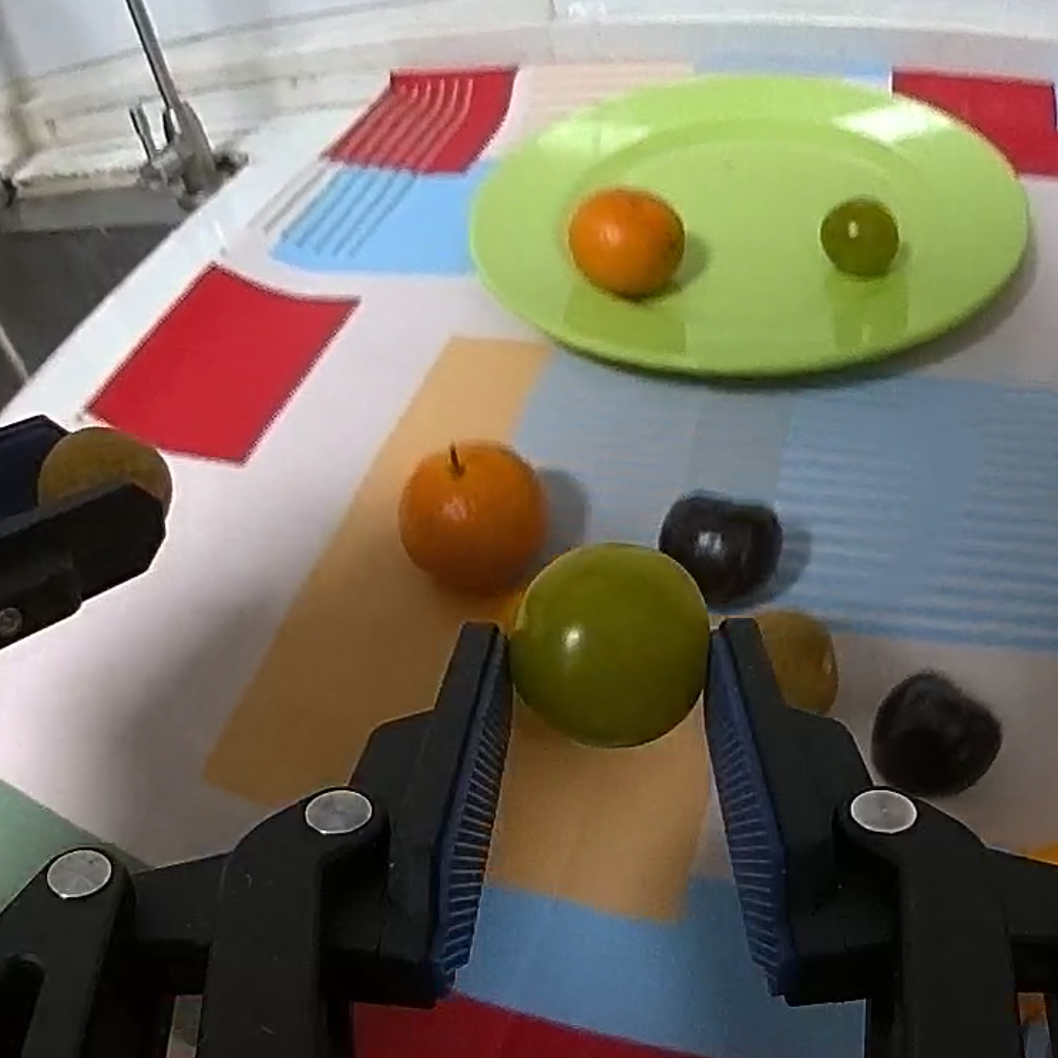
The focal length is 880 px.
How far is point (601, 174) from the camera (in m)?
0.37
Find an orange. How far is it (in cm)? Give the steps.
Pixel: (630, 237)
Opposite edges: (568, 243), (684, 243)
Size in pixels = 684 - 568 = 116 px
Actual size ~ 4.0 cm
Distance from the camera = focal length * actual size / size in pixels = 880 * 4.0 / 116 = 30.3 cm
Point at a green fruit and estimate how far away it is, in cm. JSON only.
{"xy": [605, 648], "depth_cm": 10.9}
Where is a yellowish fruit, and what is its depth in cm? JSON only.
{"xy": [803, 654], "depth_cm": 18.2}
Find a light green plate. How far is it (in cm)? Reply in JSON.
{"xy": [748, 153], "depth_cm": 37.9}
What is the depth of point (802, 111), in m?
0.39
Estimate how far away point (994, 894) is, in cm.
6.1
